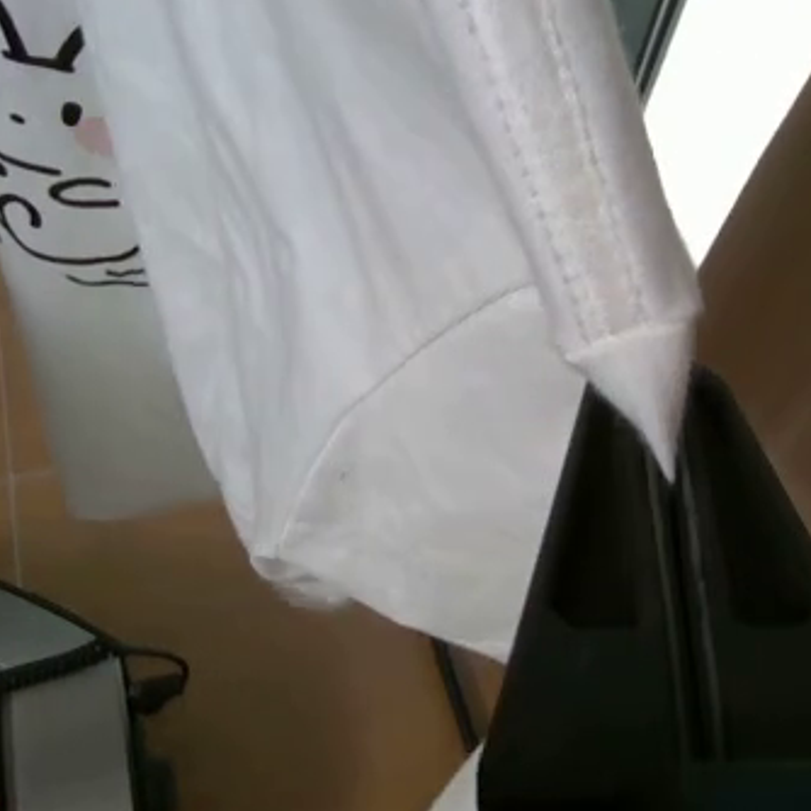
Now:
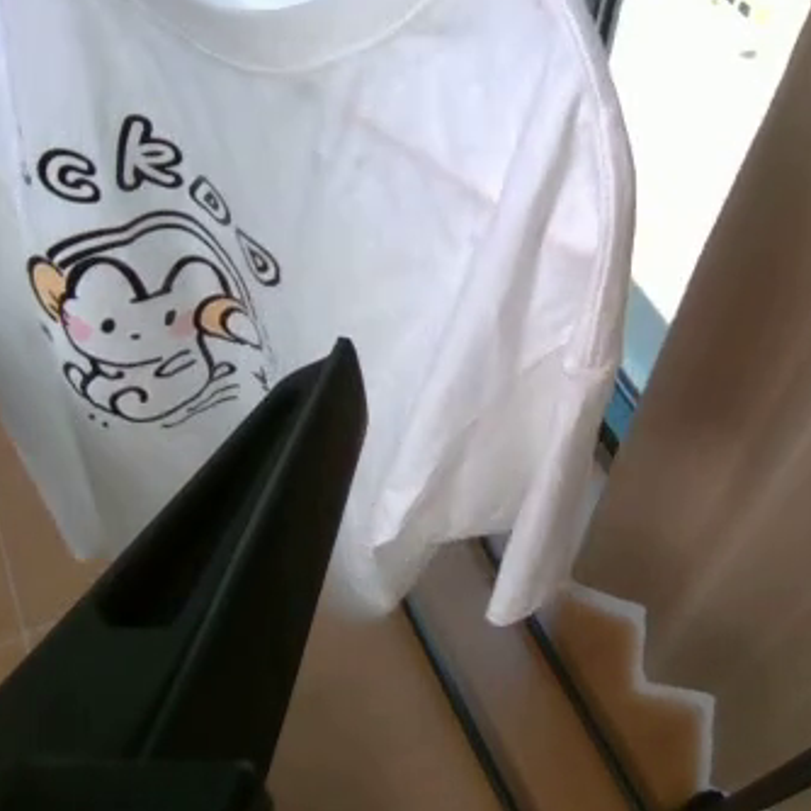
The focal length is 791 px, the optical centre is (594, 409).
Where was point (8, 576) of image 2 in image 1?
[12, 414]
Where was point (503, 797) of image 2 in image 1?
[471, 715]
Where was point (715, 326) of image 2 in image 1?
[764, 245]
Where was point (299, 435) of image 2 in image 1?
on the gripper
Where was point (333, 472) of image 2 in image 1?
on the gripper
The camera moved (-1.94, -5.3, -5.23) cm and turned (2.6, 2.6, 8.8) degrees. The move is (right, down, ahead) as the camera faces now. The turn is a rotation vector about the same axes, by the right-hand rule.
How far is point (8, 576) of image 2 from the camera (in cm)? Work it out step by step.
Same point in image 1: (12, 414)
Lens distortion: too large to triangulate
Estimated depth ≈ 110.3 cm
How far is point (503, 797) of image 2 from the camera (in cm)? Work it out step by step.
Same point in image 1: (471, 715)
Lens distortion: small
Without the rotation = (471, 715) rotated by (-2.6, -2.6, -8.8) degrees = (484, 778)
Disparity in x = 484 - 503 = -19 px
Pixels from centre = 484 - 594 = -110 px
Depth = (focal length * move right - pixels from centre * move ahead) / disparity = (791 * (-1.94) - (-110) * (-5.23)) / (-19) = (-1534.54 - 575.3) / (-19) = -2109.84 / (-19) = 111.0 cm
